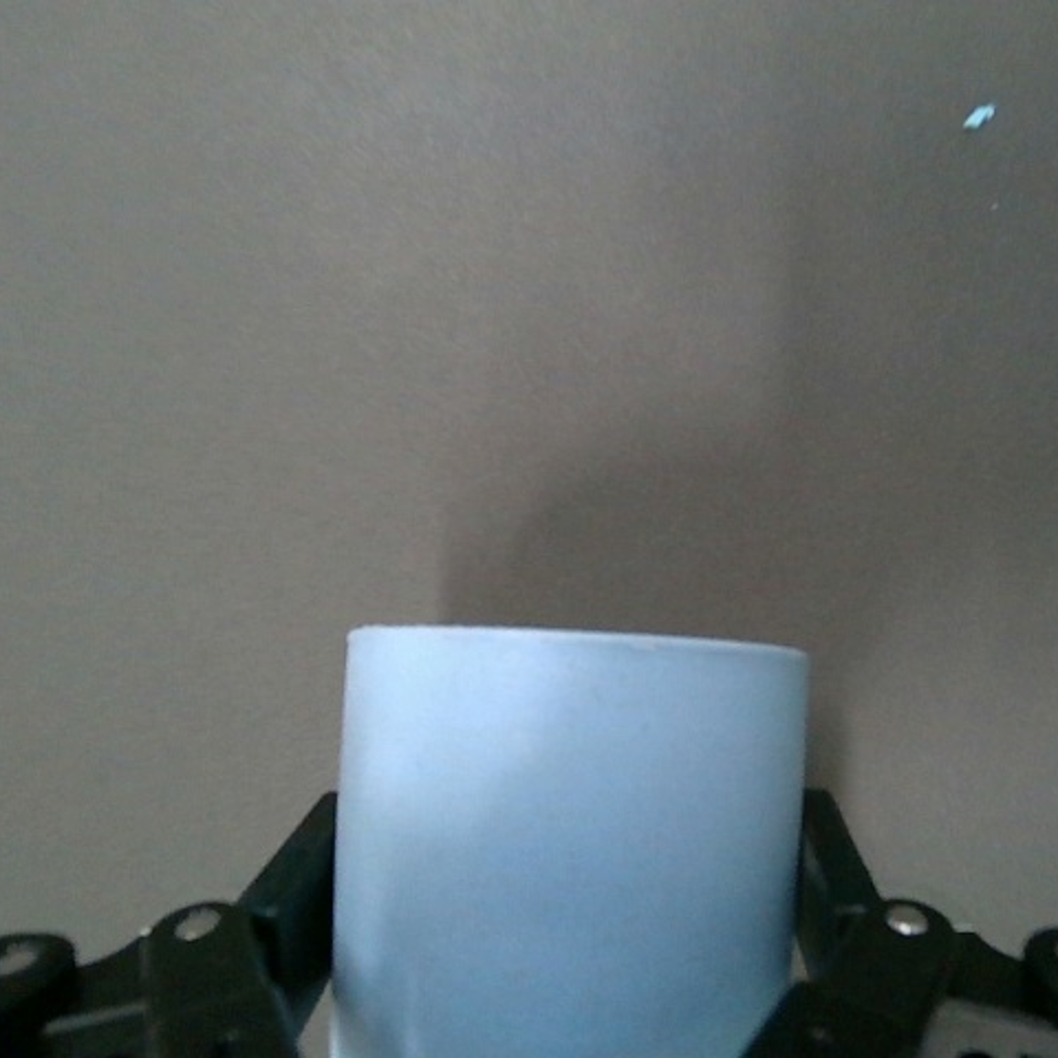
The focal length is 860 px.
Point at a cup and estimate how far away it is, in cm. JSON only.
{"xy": [569, 810], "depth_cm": 10.2}
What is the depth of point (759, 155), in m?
0.20
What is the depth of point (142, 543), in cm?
20.1
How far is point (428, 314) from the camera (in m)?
0.20
